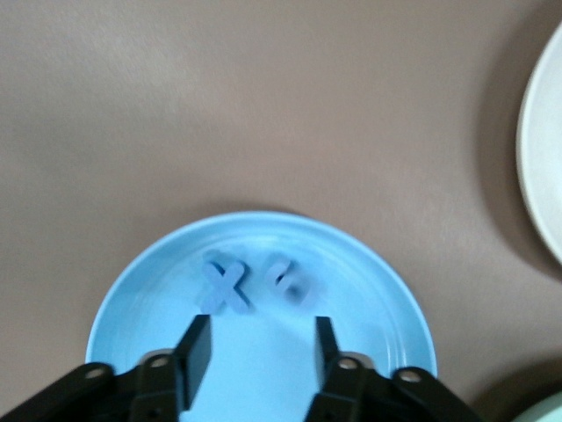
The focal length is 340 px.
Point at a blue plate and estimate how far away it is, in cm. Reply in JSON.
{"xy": [260, 378], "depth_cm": 20.8}
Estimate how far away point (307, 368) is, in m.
0.207
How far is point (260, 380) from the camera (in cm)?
20.9
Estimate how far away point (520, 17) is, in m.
0.190
